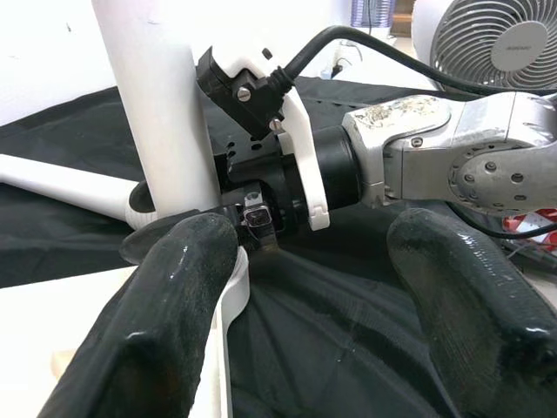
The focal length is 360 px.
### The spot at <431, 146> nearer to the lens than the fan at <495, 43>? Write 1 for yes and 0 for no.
1

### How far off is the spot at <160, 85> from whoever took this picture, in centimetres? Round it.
16cm

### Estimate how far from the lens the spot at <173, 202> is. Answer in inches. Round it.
7in

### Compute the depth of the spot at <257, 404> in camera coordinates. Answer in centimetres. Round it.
18cm

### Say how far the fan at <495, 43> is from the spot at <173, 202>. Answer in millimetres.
516mm

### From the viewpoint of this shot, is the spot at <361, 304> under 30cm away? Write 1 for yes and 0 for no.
1

